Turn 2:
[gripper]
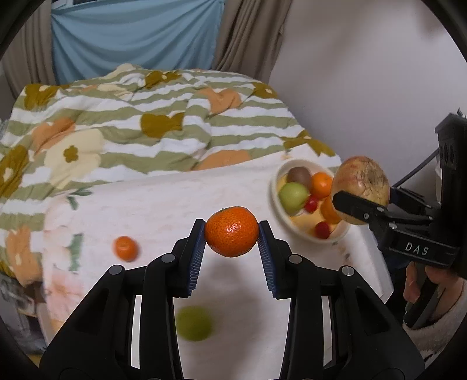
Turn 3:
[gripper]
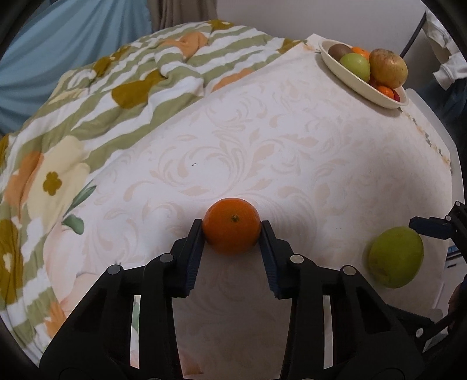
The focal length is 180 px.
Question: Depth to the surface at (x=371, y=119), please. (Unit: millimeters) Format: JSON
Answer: {"answer_mm": 189}

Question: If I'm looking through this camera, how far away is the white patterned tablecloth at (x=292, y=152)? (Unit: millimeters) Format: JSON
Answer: {"answer_mm": 157}

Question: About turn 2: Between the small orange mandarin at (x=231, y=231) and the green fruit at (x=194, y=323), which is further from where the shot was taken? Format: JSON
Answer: {"answer": "green fruit"}

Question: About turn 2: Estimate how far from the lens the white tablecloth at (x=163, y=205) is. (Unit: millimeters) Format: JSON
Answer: {"answer_mm": 288}

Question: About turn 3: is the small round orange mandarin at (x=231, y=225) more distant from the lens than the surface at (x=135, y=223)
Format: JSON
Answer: {"answer": false}

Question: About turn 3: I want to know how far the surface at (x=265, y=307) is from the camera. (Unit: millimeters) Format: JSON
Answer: {"answer_mm": 102}

